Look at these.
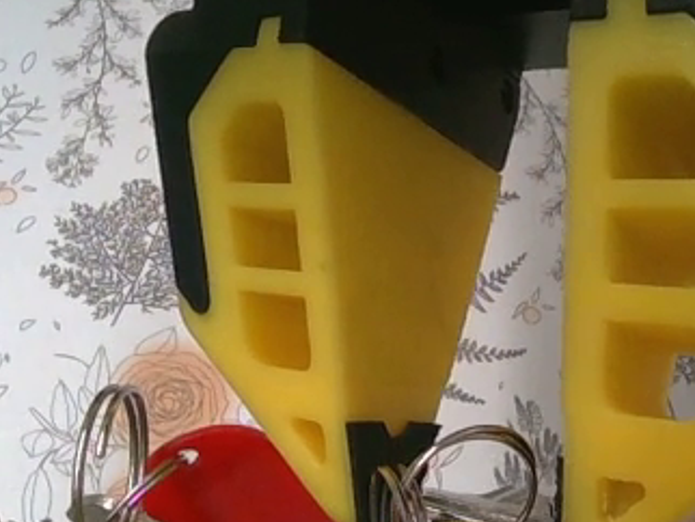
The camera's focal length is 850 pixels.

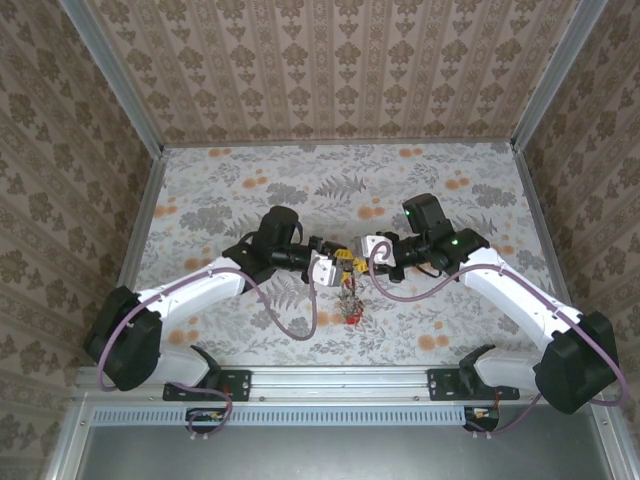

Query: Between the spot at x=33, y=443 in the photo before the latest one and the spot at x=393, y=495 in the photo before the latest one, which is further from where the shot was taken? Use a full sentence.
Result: Between the spot at x=33, y=443 in the photo before the latest one and the spot at x=393, y=495 in the photo before the latest one, the one that lies farther from the camera is the spot at x=33, y=443 in the photo before the latest one.
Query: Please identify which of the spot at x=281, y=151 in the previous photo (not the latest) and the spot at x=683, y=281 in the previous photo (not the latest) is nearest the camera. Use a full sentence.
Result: Between the spot at x=281, y=151 in the previous photo (not the latest) and the spot at x=683, y=281 in the previous photo (not the latest), the one more in the foreground is the spot at x=683, y=281 in the previous photo (not the latest).
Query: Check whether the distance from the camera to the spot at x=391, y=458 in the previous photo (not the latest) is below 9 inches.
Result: Yes
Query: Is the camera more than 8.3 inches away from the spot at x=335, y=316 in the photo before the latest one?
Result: No
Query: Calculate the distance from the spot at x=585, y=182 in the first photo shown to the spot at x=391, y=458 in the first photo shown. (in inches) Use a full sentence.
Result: The distance of the spot at x=585, y=182 in the first photo shown from the spot at x=391, y=458 in the first photo shown is about 2.0 inches.
